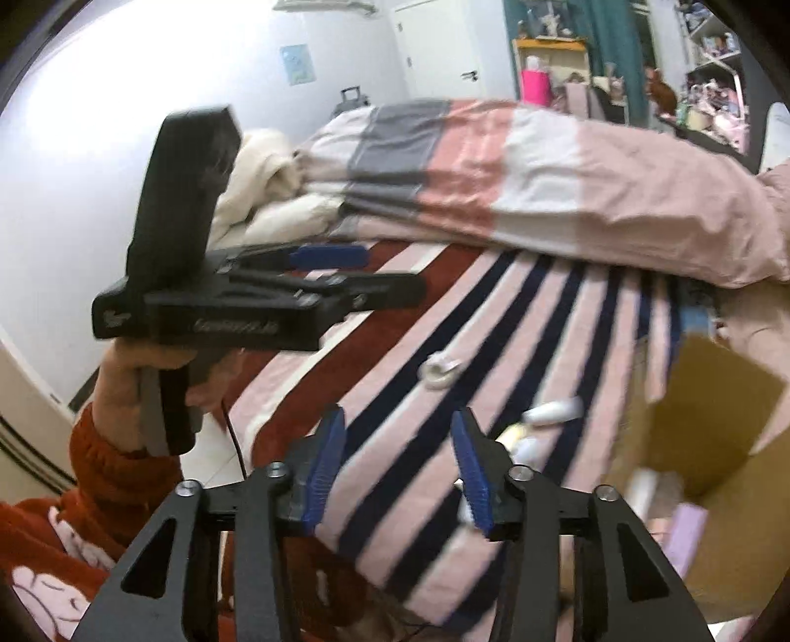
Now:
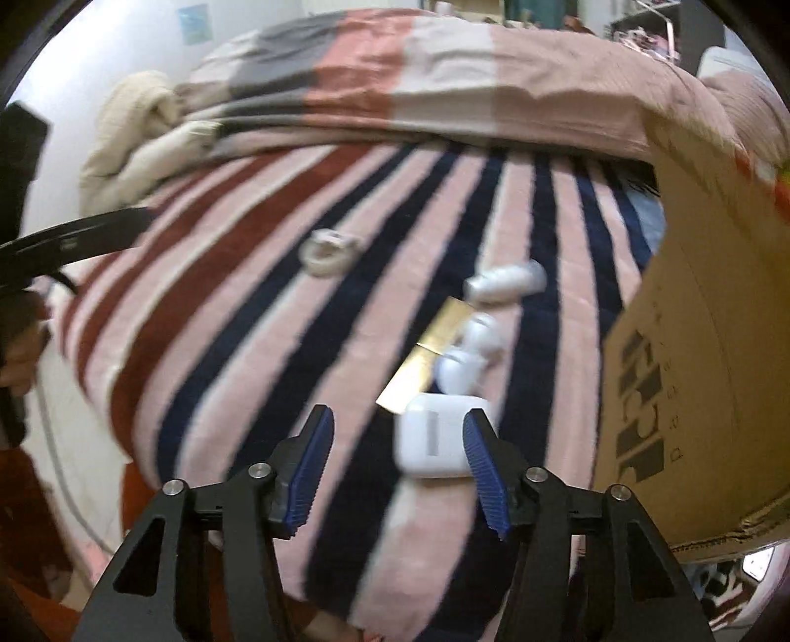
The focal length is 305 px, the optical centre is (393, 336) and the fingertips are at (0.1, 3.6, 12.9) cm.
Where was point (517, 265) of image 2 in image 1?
[563, 400]
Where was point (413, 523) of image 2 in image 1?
[462, 550]
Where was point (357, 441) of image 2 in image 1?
[441, 501]
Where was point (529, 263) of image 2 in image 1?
[572, 398]
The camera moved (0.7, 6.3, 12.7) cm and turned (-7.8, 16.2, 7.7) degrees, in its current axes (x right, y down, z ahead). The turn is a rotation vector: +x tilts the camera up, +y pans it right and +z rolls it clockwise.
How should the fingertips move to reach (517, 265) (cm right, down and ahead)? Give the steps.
In image 1: (563, 400)
Lens distortion: too large to triangulate
Depth by eye ≈ 21.5 cm
Right of the camera ≈ 9.5 cm
Down from the camera ≈ -5.4 cm
From the fingertips = (right, down, depth) - fingertips = (9.5, -5.4, 21.5) - (0.1, 3.6, 12.9) = (9.4, -9.0, 8.6) cm
Between the fingers? no
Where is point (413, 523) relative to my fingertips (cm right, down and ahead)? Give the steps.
In image 1: (462, 550)
Lens distortion: too large to triangulate
Depth by eye ≈ 13.4 cm
Right of the camera ≈ 1.0 cm
Down from the camera ≈ 9.5 cm
From the fingertips = (right, down, depth) - fingertips = (1.0, 9.5, 13.4) - (0.1, 3.6, 12.9) = (0.9, 5.9, 0.5) cm
Between the fingers? no
